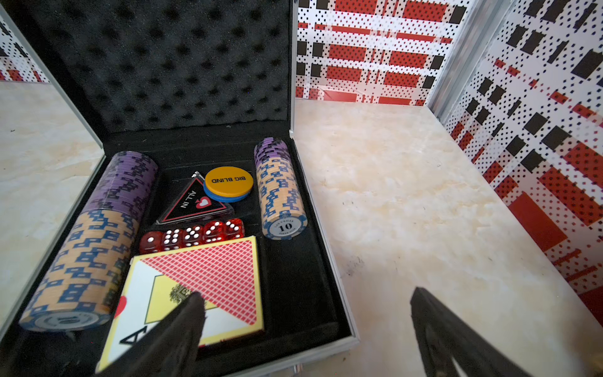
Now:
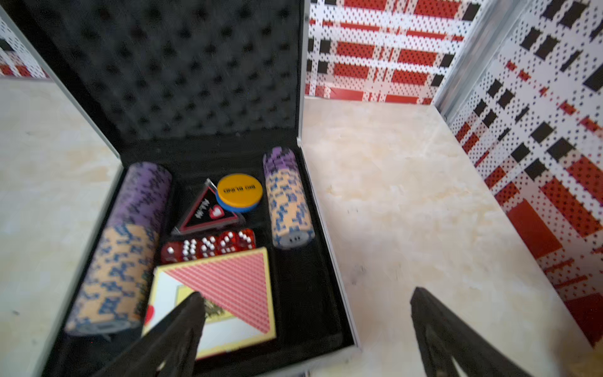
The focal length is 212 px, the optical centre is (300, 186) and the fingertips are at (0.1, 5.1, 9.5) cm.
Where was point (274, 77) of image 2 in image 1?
[265, 66]
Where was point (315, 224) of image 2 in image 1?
[308, 213]
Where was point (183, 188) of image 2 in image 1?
[169, 180]
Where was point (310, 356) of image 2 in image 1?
[302, 348]
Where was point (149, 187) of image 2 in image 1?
[131, 174]
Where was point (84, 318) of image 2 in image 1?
[42, 307]
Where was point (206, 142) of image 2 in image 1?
[195, 133]
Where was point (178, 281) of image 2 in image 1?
[157, 271]
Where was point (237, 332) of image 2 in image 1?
[220, 324]
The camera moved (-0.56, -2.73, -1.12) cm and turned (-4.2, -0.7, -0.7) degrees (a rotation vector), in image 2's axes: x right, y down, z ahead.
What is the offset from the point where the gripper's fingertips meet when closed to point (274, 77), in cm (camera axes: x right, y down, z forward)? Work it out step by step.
Match in image 1: (265, 66)
Lens distortion: small
Without the rotation = (265, 66) rotated by (4.2, 0.7, 0.7) degrees = (268, 44)
Disparity in y = 44 - 77 = -33 px
Pixels from centre = 44 - 186 = -142 px
Depth = (focal length * move down - pixels from centre * move ahead) / disparity = (212 * (-2.73) - (-142) * (-1.12)) / (-33) = (-578.76 - 159.04) / (-33) = -737.8 / (-33) = 22.4 cm
Right of the camera ~ -2.8 cm
Down from the camera ~ -10.8 cm
From the fingertips = (right, down, depth) - fingertips = (-2.8, -10.8, 22.4) - (0.1, 5.1, 9.5) = (-2.9, -15.9, 12.9) cm
Between the fingers? no
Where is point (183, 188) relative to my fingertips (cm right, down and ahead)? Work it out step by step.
Match in image 1: (169, 180)
Lens distortion: small
Without the rotation = (169, 180) rotated by (4.2, 0.7, 0.7) degrees = (172, 163)
Disparity in y = 163 - 188 = -25 px
Pixels from centre = 163 - 186 = -23 px
Depth = (focal length * move down - pixels from centre * move ahead) / disparity = (212 * (-2.73) - (-23) * (-1.12)) / (-25) = (-578.76 - 25.76) / (-25) = -604.52 / (-25) = 24.2 cm
Right of the camera = (x - centre x) * depth / focal length = (183 - 300) * 24.2 / 212 = -13.4 cm
Down from the camera = (y - centre y) * depth / focal length = (188 - 186) * 24.2 / 212 = 0.2 cm
From the fingertips = (right, down, depth) - fingertips = (-13.4, 0.2, 24.2) - (0.1, 5.1, 9.5) = (-13.5, -4.9, 14.7) cm
Between the fingers? no
